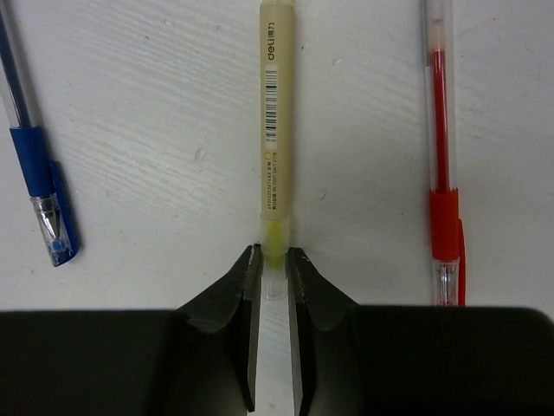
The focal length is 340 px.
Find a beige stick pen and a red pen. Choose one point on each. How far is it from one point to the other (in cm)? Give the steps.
Beige stick pen: pixel (280, 47), depth ≈ 11.5 cm
Red pen: pixel (447, 233), depth ≈ 13.4 cm
Offset in the image plane ≈ 9.2 cm
Depth offset = 13.4 - 11.5 = 1.9 cm
Straight-line distance = √(offset in the image plane² + depth offset²) = √(9.2² + 1.9²) = 9.4 cm
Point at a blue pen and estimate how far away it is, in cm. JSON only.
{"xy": [41, 171], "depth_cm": 14.1}
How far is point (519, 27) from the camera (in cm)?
11.0
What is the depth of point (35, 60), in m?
0.130
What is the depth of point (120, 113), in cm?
13.5
